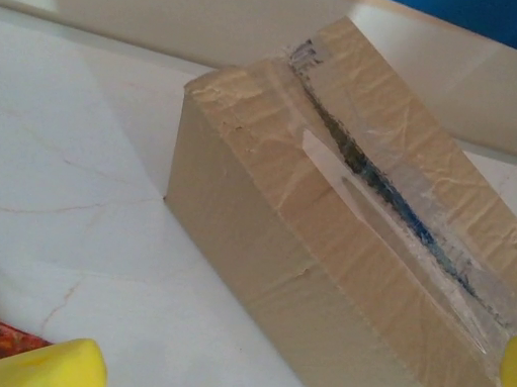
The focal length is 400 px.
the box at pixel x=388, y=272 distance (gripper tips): 13 centimeters.
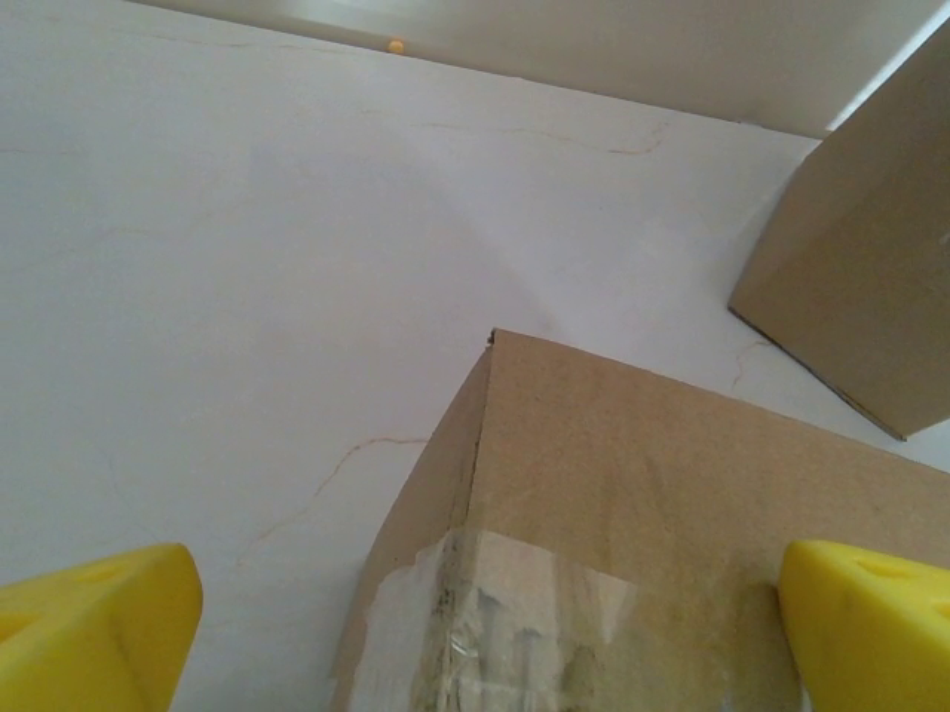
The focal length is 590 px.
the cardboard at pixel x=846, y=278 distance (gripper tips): 30 centimeters.
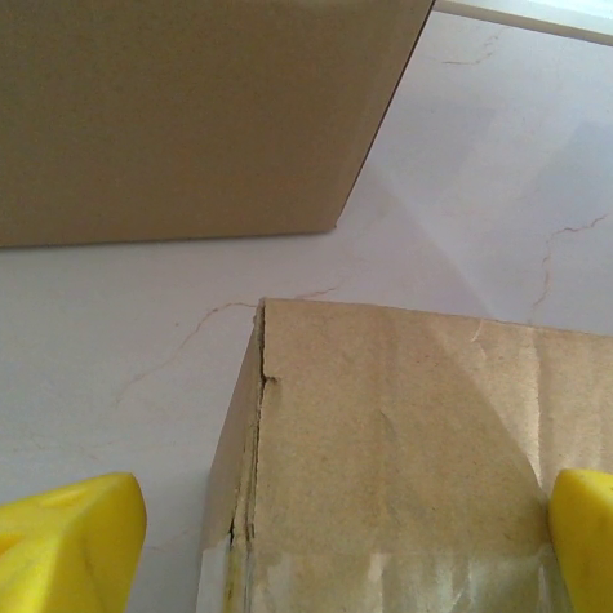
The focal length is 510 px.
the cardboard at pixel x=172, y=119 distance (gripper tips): 16 centimeters.
